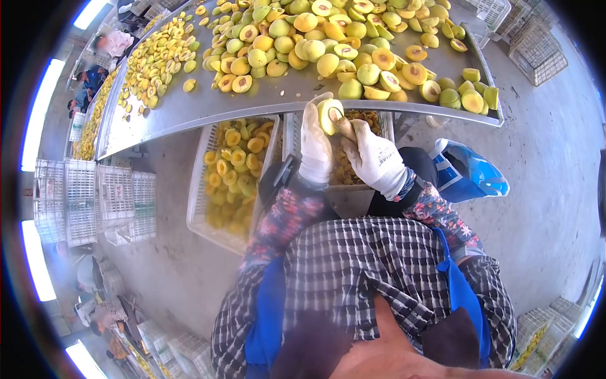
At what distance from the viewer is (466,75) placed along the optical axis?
338 mm

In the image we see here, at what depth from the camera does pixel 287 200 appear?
0.335m

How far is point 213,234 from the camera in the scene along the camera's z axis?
0.705 metres

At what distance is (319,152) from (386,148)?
10.9 cm

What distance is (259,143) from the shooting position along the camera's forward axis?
0.665m

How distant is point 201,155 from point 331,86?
579 millimetres

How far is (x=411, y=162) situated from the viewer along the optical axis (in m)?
0.460

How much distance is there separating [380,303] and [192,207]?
80.4 centimetres

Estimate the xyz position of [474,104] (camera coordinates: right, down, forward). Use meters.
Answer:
(0.368, -0.211, 0.313)

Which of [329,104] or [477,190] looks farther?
[477,190]

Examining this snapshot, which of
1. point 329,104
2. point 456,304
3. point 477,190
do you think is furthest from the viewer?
point 477,190

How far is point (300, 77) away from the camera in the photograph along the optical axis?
450 mm

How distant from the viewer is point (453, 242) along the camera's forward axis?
29.3cm

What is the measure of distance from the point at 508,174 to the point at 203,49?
154.0cm

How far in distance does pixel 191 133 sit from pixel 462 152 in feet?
4.987

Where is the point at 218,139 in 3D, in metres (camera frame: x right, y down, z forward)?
(-0.435, -0.232, 0.725)

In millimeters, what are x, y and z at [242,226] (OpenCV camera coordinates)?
(-322, 139, 755)

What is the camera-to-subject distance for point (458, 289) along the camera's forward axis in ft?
0.561

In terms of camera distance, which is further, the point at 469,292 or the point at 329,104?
the point at 329,104

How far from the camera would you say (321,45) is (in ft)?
1.182

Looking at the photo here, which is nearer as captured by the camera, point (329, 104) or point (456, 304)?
point (456, 304)

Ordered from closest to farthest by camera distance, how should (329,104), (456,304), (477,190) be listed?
(456,304)
(329,104)
(477,190)

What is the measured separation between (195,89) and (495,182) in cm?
114.7
